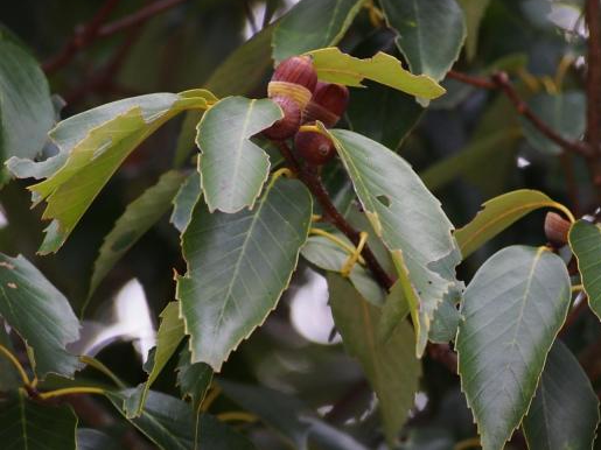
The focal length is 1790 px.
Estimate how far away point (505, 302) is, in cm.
61.7
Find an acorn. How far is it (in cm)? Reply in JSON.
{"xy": [294, 81], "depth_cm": 61.4}
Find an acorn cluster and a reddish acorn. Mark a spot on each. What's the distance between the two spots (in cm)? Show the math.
Acorn cluster: at (305, 109), depth: about 62.8 cm
Reddish acorn: at (286, 119), depth: about 60.6 cm
Gap across the image: about 0.7 cm
Depth gap = 62.8 - 60.6 = 2.2 cm
Total distance = sqrt(gap across the image^2 + depth gap^2) = sqrt(0.7^2 + 2.2^2) = 2.3 cm
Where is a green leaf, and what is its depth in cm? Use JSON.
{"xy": [402, 223], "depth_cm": 58.5}
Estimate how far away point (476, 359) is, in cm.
60.3
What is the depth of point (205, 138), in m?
0.58
